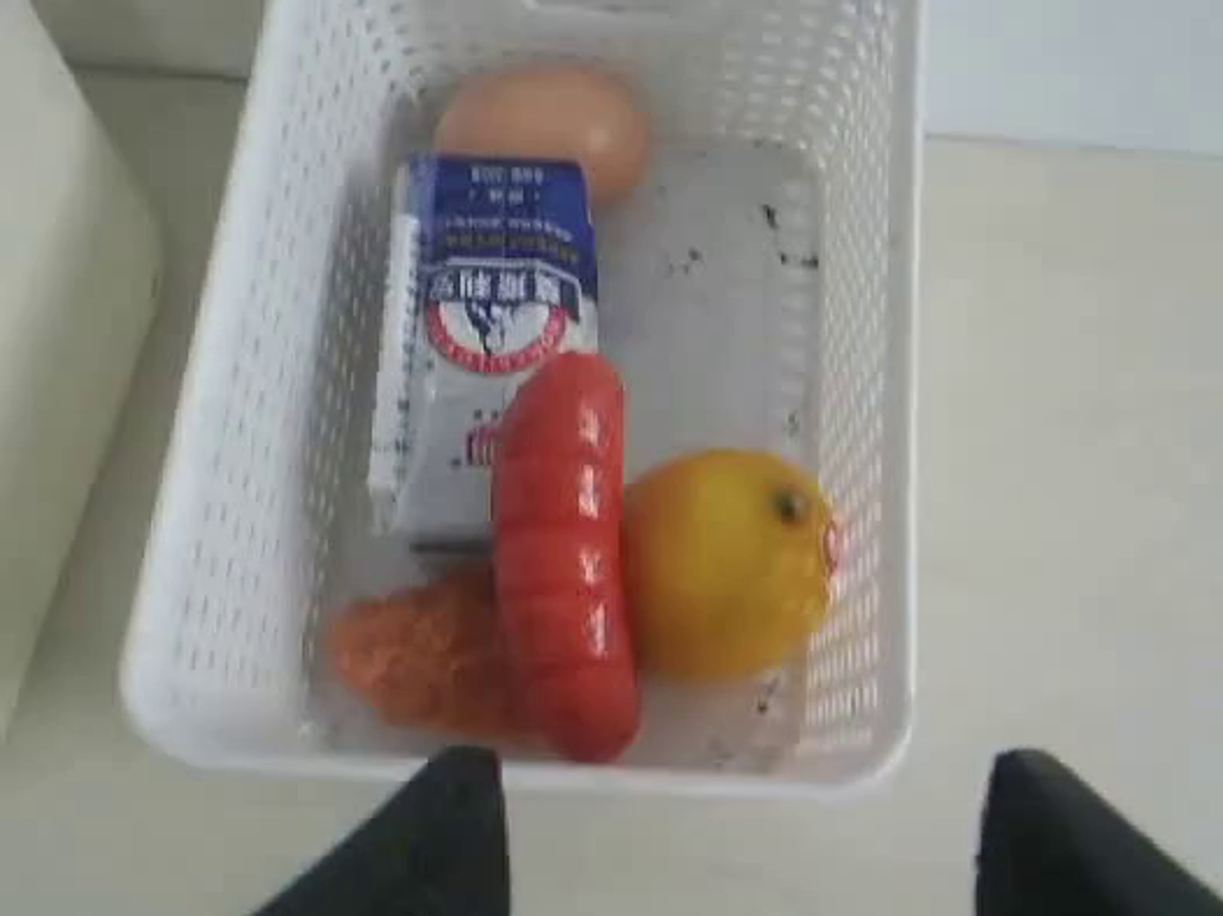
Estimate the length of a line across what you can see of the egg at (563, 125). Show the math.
Real span ≈ 5.3 cm
Endpoints: (458, 87), (648, 156)
Span in pixels = √((648 - 458)² + (156 - 87)²) = 202 px
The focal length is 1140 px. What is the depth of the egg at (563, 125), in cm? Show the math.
Depth = focal length × real span / span in pixels = 1140 × 5.3 / 202 = 29.9 cm
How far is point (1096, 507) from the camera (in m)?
0.328
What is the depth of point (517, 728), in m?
0.264
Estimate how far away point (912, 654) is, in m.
0.218
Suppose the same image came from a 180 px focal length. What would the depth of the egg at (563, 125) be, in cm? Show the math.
Depth = focal length × real span / span in pixels = 180 × 5.3 / 202 = 4.7 cm
